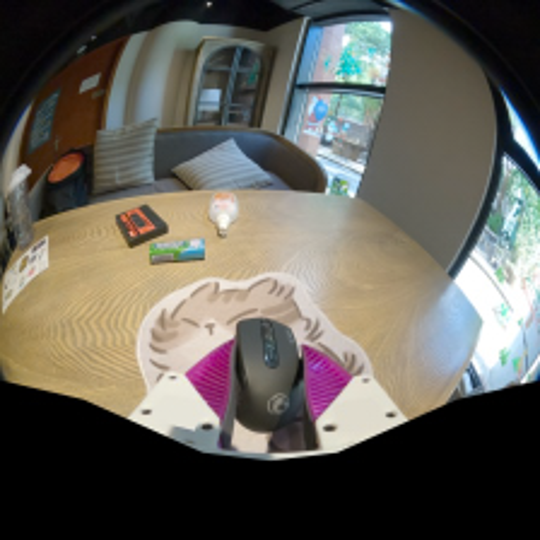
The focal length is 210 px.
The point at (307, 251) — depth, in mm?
380

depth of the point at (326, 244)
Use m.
0.415

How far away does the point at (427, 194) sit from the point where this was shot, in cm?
70.7

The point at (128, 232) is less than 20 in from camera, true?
Yes.

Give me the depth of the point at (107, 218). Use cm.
35.2

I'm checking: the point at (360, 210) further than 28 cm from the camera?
Yes.

